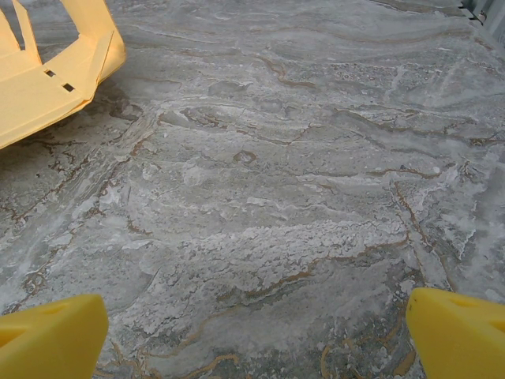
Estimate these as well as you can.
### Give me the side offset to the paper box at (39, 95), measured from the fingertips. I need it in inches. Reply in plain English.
Lining my fingers up with the paper box at (39, 95) takes a sideways move of 6.4 inches to the left.

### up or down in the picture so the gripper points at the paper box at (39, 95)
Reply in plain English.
Per the wrist feed, pointing the jaws at the paper box at (39, 95) needs a move up.

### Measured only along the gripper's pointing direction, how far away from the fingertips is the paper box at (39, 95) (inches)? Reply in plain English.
Measured along the approach axis, the fingertips are short of the paper box at (39, 95) by 6.8 inches.

